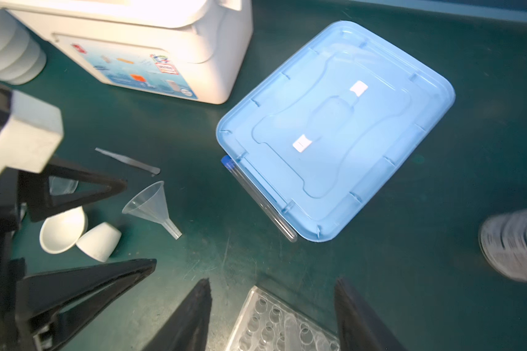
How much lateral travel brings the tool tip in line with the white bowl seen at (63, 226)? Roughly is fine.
12 inches to the left.

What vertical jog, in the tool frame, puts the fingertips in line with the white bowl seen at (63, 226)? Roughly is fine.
5 inches down.

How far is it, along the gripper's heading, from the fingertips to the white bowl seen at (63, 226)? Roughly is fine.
7 inches.

